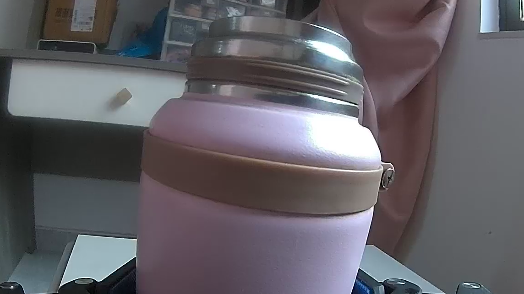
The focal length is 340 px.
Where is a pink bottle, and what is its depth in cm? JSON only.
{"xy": [261, 177], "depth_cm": 7.5}
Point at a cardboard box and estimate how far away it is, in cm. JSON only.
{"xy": [81, 6], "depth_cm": 96.4}
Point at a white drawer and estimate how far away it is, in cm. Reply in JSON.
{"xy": [42, 88], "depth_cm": 63.8}
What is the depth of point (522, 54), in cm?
58.6
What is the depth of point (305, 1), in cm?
116.1
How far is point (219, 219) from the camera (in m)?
0.080
